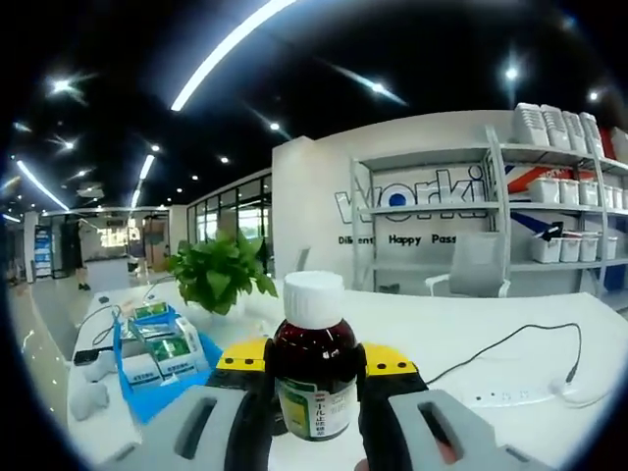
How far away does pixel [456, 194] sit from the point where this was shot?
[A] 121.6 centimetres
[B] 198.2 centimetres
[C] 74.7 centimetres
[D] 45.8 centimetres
[B]
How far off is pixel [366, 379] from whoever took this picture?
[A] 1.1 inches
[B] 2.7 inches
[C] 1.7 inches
[B]
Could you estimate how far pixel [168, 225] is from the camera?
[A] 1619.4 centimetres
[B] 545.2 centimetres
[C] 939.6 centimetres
[B]
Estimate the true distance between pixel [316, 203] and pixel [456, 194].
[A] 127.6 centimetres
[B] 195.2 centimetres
[B]
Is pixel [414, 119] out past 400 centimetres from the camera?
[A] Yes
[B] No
[B]
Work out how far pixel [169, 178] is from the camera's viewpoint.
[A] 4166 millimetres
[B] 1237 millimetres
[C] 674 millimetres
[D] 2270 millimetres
[A]
